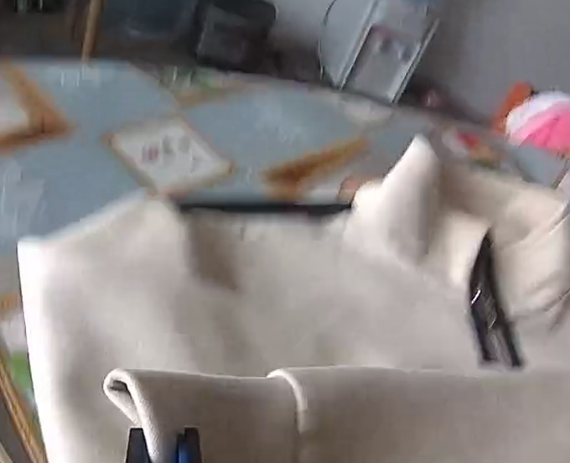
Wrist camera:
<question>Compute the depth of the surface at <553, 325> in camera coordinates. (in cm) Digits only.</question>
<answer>33.3</answer>
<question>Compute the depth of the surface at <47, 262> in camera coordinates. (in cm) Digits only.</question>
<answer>19.5</answer>
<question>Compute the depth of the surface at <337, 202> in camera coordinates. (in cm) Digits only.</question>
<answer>31.5</answer>
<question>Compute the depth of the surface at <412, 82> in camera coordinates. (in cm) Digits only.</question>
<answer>194.4</answer>
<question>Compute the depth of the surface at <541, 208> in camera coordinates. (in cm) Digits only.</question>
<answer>35.0</answer>
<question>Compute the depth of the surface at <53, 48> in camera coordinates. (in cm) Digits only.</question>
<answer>130.1</answer>
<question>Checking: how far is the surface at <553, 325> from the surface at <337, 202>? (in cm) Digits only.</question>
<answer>18.2</answer>
